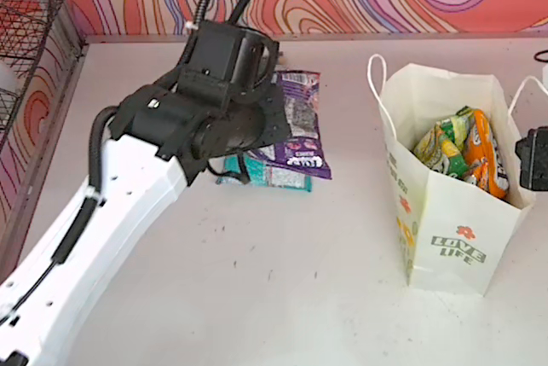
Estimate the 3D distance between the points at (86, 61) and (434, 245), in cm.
76.9
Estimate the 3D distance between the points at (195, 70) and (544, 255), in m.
0.630
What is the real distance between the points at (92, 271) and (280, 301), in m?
0.526
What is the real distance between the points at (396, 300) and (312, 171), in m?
0.265
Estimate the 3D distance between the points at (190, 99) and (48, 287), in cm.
18.1
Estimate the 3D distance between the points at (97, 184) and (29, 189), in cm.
69.3
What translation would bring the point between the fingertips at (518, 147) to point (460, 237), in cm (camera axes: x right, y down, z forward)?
-6.2, 11.9, 4.5
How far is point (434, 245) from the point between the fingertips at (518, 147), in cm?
17.8
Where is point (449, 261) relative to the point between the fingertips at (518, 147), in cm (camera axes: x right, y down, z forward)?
-7.0, 16.0, 8.4
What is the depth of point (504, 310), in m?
0.897
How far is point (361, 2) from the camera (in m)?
1.226
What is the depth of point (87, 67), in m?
1.189
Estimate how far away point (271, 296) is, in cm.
92.2
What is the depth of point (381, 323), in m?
0.882
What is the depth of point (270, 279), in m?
0.921
